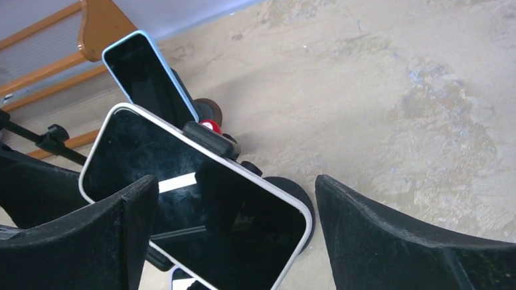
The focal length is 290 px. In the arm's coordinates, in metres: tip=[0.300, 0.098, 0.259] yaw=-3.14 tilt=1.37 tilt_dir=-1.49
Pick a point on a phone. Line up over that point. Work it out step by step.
Phone: at (231, 229)
Where the gripper would land: (252, 193)
Offset right in the image ≈ -0.016 m
Offset up in the image ≈ -0.018 m
Image right, in the arm's axes = (cos(yaw), sin(yaw)) = (cos(-3.14), sin(-3.14)) = (-1.000, -0.002)
Image up, in the arm's axes = (-sin(yaw), cos(yaw)) = (0.002, -1.000)
Move = offset right * image right + offset up * image up = -0.016 * (-1.000, -0.002) + (-0.018) * (0.002, -1.000) = (0.016, 0.018) m
New position = tip + move = (0.300, 0.098) + (0.016, 0.018) = (0.316, 0.116) m
Distance to move = sqrt(0.016^2 + 0.018^2) = 0.024 m
Lined up before moving (within 0.02 m)? 0.024 >= 0.02, so no
